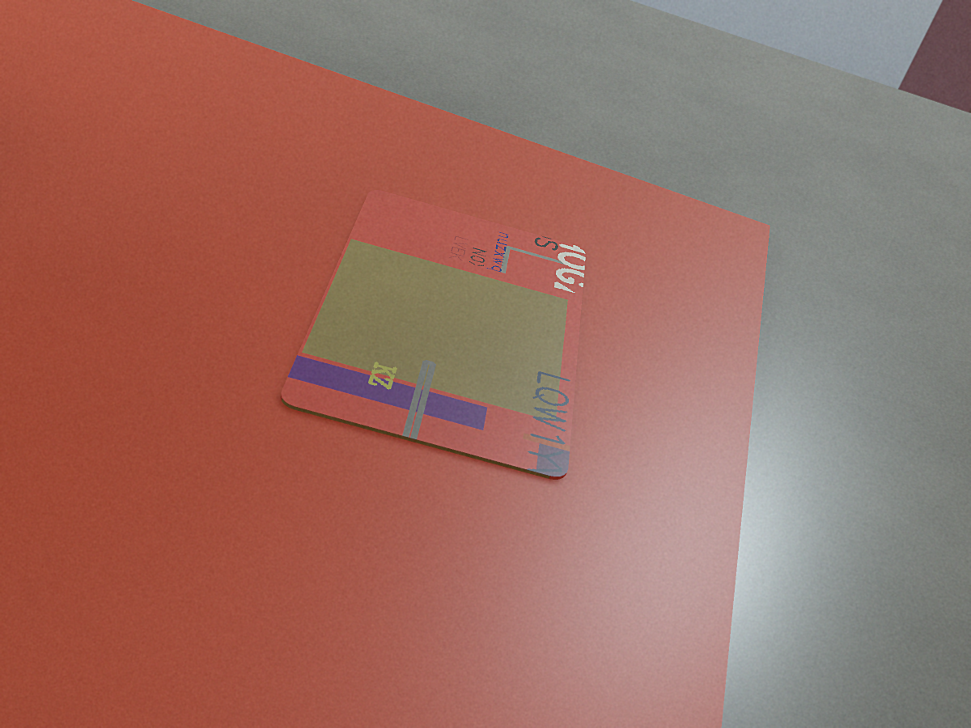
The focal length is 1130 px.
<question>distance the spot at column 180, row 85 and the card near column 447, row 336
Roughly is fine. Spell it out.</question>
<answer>Eleven centimetres.</answer>
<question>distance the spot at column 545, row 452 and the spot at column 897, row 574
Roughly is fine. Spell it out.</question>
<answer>Seven centimetres.</answer>
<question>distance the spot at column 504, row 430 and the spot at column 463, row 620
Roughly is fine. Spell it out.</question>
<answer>Five centimetres.</answer>
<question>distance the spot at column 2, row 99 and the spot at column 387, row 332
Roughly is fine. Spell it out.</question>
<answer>Eleven centimetres.</answer>
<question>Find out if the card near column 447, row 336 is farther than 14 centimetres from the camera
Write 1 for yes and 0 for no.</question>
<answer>1</answer>
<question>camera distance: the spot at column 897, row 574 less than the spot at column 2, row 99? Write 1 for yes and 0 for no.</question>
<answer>1</answer>
